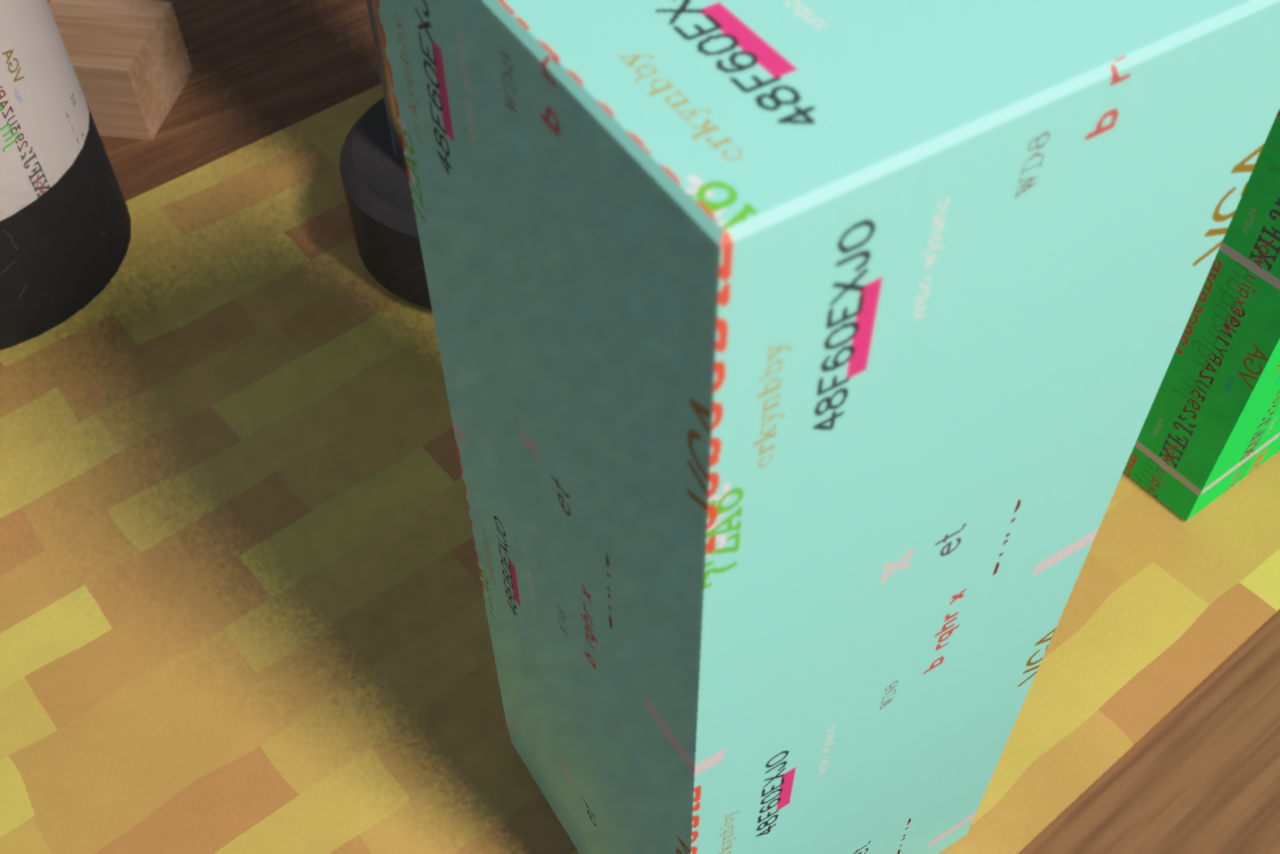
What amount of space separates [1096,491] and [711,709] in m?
0.06

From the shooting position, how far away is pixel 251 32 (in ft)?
1.56

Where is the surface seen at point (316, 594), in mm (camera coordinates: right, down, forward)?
(-77, 40, 325)

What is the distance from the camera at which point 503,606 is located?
0.796 ft

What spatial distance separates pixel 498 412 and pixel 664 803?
0.06 metres

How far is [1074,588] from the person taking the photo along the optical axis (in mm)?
324

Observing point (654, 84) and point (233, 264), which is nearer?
point (654, 84)

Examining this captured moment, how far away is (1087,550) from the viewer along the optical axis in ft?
0.67

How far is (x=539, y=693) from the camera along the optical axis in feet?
0.81

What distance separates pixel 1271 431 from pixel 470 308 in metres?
0.23

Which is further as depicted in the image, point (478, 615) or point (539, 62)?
point (478, 615)

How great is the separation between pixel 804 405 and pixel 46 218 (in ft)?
0.97

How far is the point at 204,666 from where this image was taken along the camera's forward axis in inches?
12.31

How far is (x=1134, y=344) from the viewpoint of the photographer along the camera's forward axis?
16.2 cm

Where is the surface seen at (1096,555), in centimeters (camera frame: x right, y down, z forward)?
(11.1, 3.1, 33.0)

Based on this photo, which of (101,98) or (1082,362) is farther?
(101,98)

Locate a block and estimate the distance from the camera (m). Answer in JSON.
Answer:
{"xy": [125, 61], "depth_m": 0.421}

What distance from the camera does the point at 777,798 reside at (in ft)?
0.67
